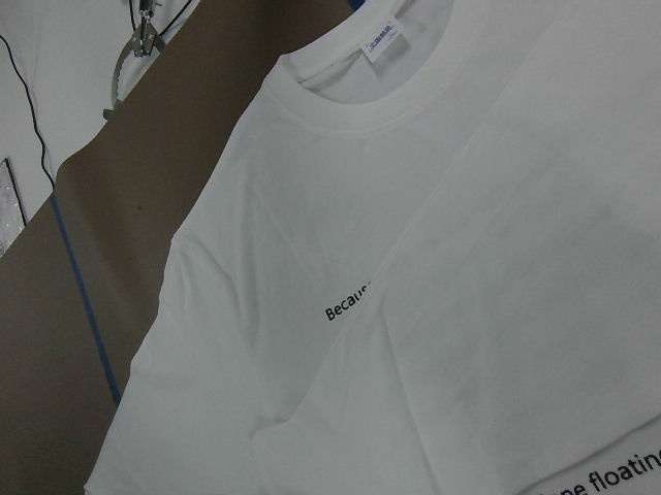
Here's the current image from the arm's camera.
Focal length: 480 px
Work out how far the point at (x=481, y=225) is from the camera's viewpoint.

291 millimetres

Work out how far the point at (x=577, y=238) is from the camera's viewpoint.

263 millimetres

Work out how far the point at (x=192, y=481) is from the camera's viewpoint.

401 millimetres

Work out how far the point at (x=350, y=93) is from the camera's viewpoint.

353 millimetres

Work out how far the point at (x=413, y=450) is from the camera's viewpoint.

299 millimetres

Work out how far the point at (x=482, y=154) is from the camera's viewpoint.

295 millimetres

